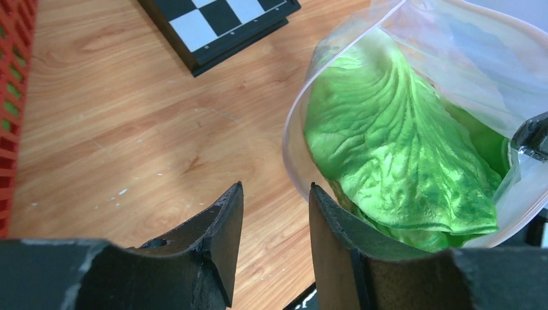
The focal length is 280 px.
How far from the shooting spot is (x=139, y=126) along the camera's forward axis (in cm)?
29.2

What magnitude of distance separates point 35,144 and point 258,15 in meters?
0.26

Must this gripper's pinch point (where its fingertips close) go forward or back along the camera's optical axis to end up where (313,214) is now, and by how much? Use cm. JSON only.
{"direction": "back", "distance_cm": 2.2}

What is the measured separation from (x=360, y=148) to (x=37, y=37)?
1.035 ft

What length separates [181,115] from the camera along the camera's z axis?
31.2 centimetres

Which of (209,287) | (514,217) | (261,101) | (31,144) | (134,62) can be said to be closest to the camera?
(209,287)

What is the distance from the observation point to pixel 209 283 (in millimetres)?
72

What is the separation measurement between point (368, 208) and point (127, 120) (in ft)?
0.85

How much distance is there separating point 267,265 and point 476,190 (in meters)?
0.25

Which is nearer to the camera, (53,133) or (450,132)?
(450,132)

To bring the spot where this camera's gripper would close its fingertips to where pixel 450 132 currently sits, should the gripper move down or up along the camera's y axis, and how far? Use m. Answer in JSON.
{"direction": "up", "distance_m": 0.031}

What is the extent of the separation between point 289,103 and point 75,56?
0.24m

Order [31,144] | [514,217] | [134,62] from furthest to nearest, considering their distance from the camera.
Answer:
[134,62] → [31,144] → [514,217]

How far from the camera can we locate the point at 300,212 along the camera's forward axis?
1.183 ft

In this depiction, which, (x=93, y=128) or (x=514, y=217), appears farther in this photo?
(x=93, y=128)

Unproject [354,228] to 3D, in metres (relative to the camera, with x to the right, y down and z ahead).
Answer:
(0.024, 0.023, 0.088)

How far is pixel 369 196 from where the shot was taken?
13.9 centimetres

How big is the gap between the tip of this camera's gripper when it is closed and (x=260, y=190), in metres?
0.19

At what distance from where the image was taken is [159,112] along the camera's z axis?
0.30 metres

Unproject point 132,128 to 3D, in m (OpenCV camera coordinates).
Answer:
(-0.152, -0.031, 0.289)

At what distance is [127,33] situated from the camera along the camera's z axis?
297 mm

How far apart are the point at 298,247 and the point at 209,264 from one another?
299 mm

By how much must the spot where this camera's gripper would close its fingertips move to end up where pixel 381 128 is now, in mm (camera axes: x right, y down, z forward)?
(57, -33, 1)

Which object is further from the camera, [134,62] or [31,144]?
[134,62]

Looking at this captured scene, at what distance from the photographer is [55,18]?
271 millimetres

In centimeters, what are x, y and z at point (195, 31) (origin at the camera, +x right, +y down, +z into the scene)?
(-8.8, -13.2, 29.1)

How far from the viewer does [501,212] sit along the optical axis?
0.14 m
